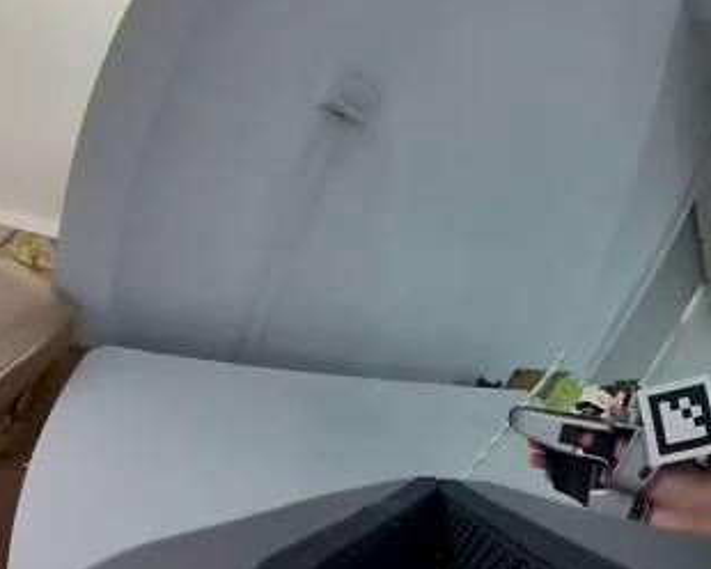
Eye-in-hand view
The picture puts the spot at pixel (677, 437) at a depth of 18 cm.
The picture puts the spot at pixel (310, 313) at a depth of 74 cm.
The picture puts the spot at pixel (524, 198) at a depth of 85 cm.
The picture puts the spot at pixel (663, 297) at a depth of 252 cm.
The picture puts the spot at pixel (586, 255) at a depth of 113 cm.
